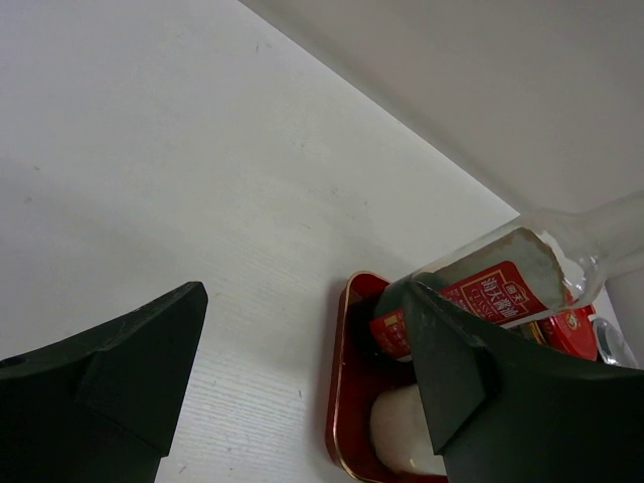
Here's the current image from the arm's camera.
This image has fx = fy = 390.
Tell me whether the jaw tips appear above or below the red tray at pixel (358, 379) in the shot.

In the shot, the jaw tips are above the red tray at pixel (358, 379).

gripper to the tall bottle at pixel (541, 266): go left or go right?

Looks like right.

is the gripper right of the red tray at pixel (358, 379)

no

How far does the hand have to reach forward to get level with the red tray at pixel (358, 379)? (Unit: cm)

3.6 cm more.

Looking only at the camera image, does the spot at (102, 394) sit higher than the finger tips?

No.

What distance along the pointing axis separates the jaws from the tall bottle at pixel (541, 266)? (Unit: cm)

Looks like 4.8 cm.

